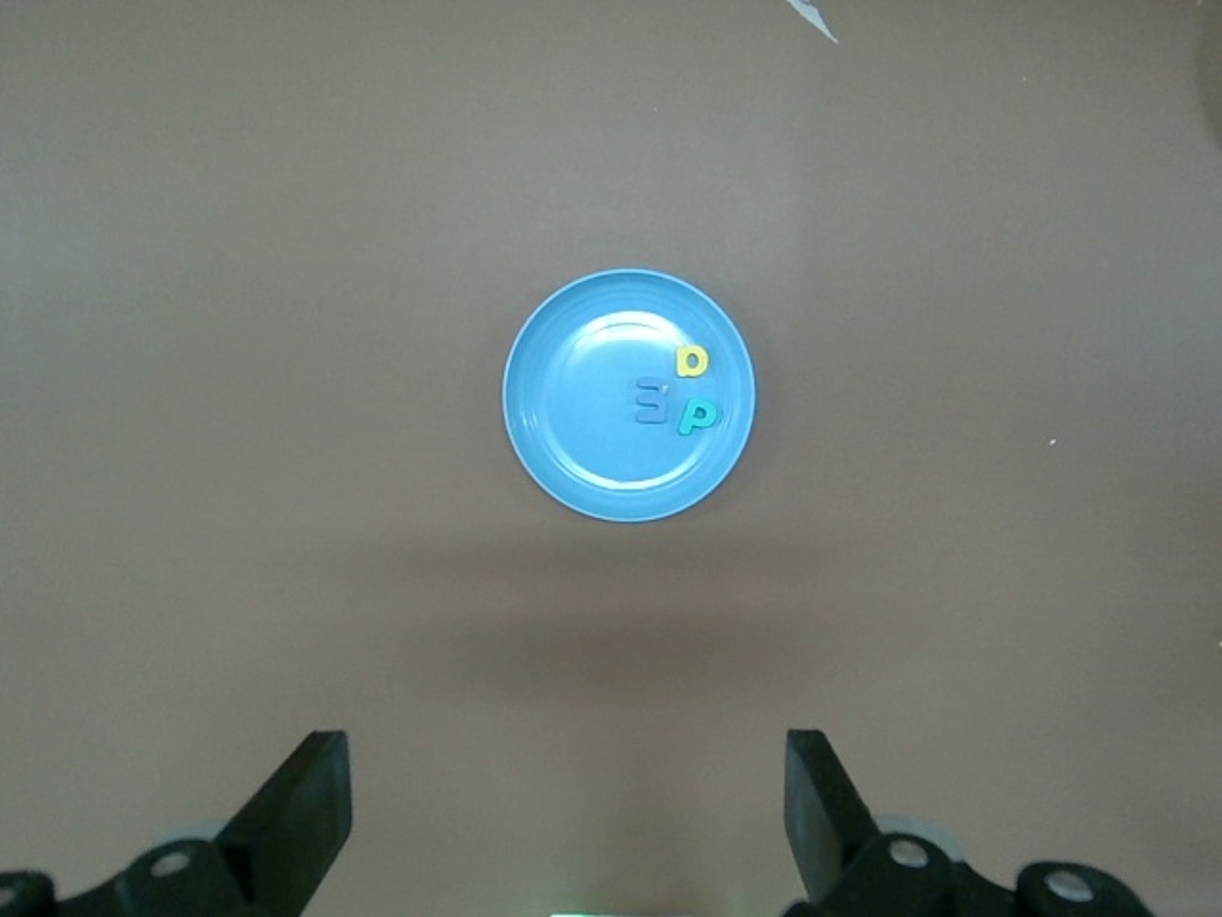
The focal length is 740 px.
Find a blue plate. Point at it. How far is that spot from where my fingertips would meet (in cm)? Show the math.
Where the fingertips would meet: at (570, 746), depth ≈ 16.4 cm
Blue plate: at (631, 381), depth ≈ 59.3 cm
Ahead = object depth − fingertip depth = 59.3 − 16.4 = 42.9 cm
Right of the fingertips ≈ 2.2 cm
Down from the fingertips ≈ -13.1 cm
Total distance = √(ahead² + right² + down²) = √(42.9² + 2.2² + (-13.1)²) = 44.9 cm
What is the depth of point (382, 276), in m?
0.59
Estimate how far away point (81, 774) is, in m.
0.65
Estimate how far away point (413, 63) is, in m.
0.57
